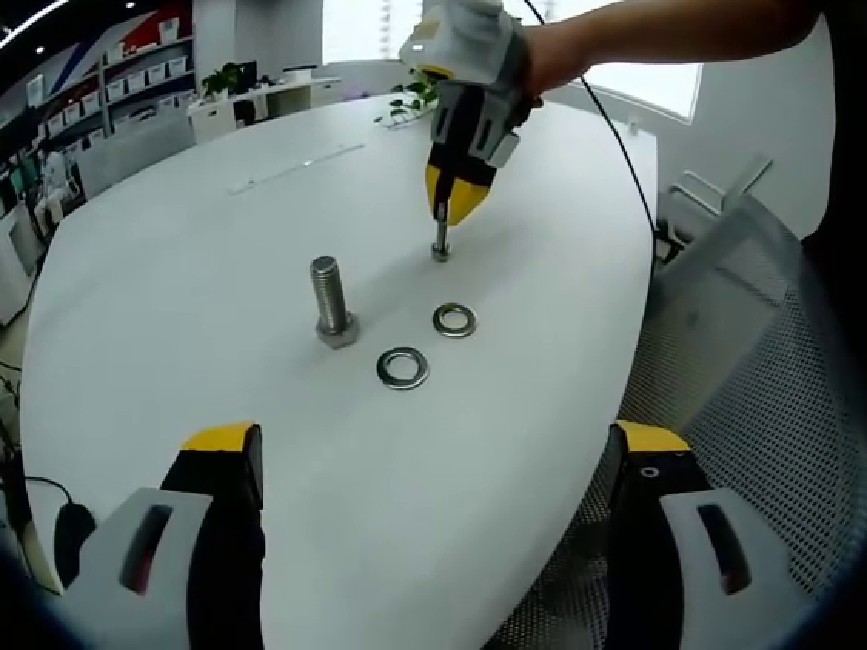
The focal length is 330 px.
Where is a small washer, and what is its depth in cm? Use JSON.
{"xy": [444, 310], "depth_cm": 26.9}
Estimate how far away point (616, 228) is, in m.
0.413
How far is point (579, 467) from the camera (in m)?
0.166
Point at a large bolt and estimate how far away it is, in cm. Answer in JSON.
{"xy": [338, 327], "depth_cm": 23.1}
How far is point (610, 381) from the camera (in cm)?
21.7
